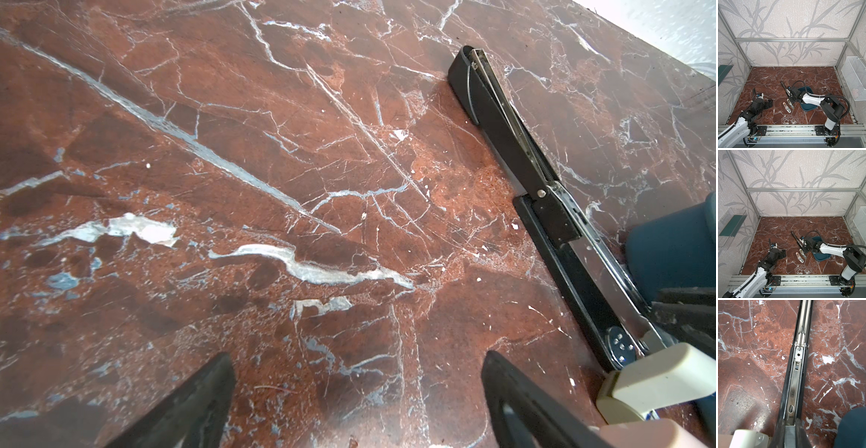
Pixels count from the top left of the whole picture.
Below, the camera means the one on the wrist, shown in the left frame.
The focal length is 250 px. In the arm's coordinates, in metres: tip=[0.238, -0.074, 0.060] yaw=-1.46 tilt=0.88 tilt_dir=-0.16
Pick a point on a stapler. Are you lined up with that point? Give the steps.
Stapler: at (500, 116)
Spot straight below the gripper: (325, 354)
Error right in the image ≈ 0.142 m
Error up in the image ≈ 0.174 m
Image right, in the arm's axes = (cos(yaw), sin(yaw)) = (cos(-1.46), sin(-1.46)) = (0.111, -0.994)
Image up, in the arm's axes = (-sin(yaw), cos(yaw)) = (0.994, 0.111)
Move = error right × image right + error up × image up = 0.142 × (0.111, -0.994) + 0.174 × (0.994, 0.111) = (0.189, -0.122) m
New position = tip + move = (0.238, -0.074) + (0.189, -0.122) = (0.427, -0.196) m
Distance to move = √(0.189² + (-0.122)²) = 0.225 m
Lined up (within 0.02 m)? 0.225 ≥ 0.02, so no
